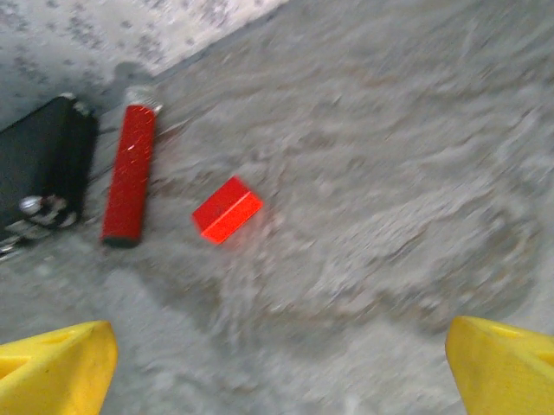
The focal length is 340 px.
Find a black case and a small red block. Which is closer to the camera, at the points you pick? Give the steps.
Black case: pixel (47, 149), depth ≈ 44.3 cm
Small red block: pixel (226, 211), depth ≈ 31.1 cm
Comparison: 31.1 < 44.3
Closer to the camera: small red block
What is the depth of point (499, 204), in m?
0.24
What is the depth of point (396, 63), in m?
0.33
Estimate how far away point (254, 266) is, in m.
0.31
